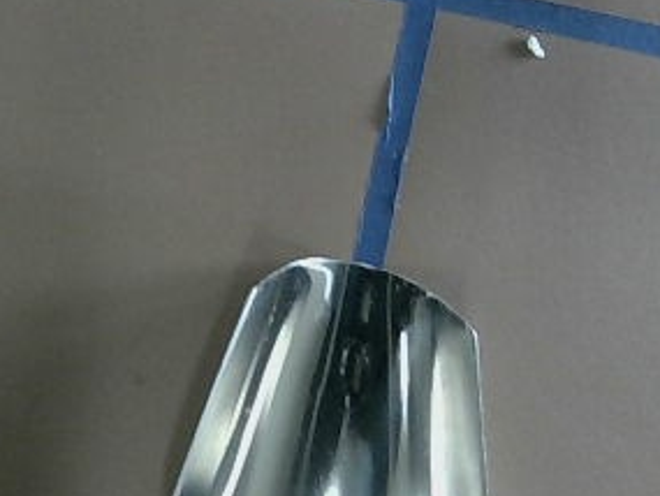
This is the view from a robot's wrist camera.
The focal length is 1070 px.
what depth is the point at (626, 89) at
The point at (626, 89) has a depth from the camera of 34.6 cm.
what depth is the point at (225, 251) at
The point at (225, 251) has a depth from the camera of 33.3 cm.
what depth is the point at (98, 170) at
The point at (98, 170) has a depth from the camera of 32.7 cm.
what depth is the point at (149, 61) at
The point at (149, 61) has a depth from the camera of 32.7 cm.
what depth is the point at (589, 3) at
The point at (589, 3) has a depth from the camera of 34.3 cm.
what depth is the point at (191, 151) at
The point at (191, 151) has a depth from the camera of 33.0 cm.
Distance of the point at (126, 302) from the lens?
The distance between the lens and the point at (126, 302) is 33.0 cm.
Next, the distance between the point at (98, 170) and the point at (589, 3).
The Euclidean distance from the point at (98, 170) to the point at (589, 3) measures 16.4 cm.
